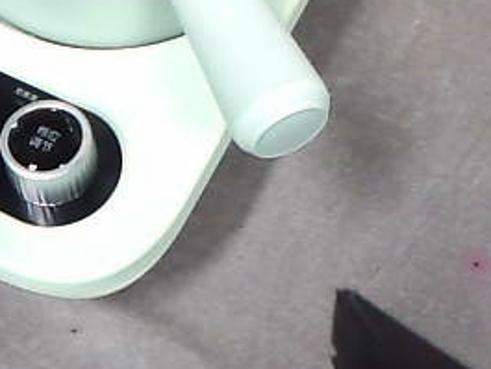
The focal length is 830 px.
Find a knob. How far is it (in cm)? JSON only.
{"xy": [47, 138], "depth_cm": 29.3}
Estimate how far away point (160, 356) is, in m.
0.326
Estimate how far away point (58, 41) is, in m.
0.339
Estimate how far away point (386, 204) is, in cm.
35.6
